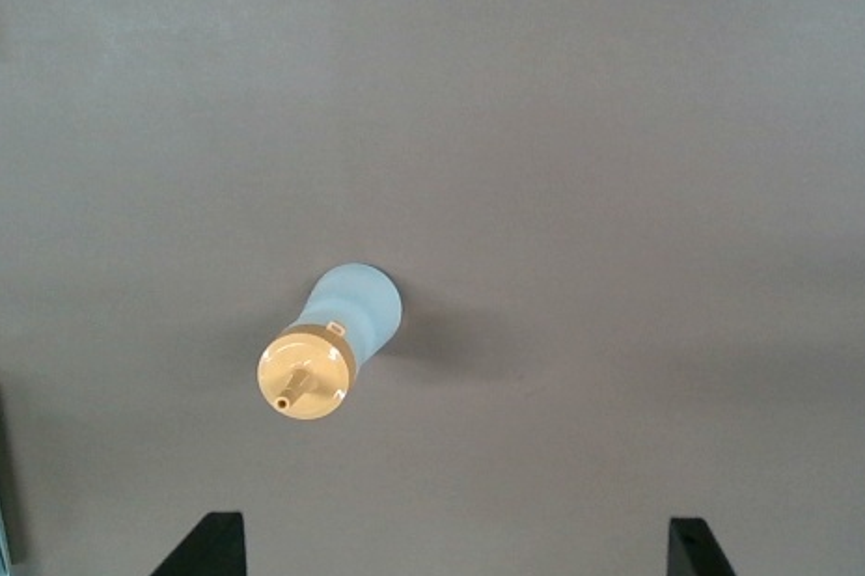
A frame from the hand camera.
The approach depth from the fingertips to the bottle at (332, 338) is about 25.9cm.
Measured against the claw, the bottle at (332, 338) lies left.
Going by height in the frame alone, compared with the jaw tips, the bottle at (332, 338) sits higher.
